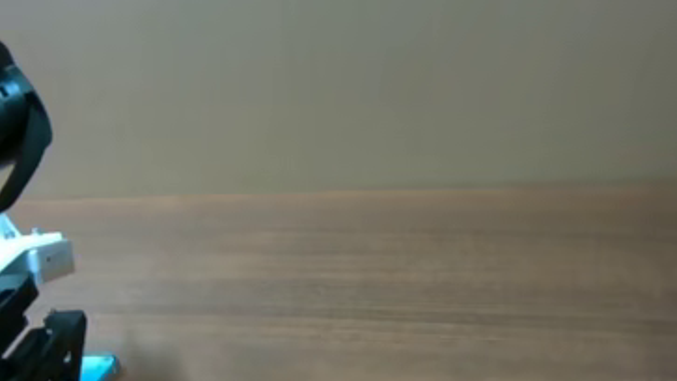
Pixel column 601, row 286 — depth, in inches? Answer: 16.8 inches.
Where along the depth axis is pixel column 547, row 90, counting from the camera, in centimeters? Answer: 56.6 centimeters.
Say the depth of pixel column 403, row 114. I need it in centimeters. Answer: 61.1 centimeters.
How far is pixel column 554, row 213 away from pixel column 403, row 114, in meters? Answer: 0.178 meters.
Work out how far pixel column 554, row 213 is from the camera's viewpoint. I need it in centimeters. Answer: 53.9 centimeters.
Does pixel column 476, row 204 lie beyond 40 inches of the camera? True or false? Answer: False.
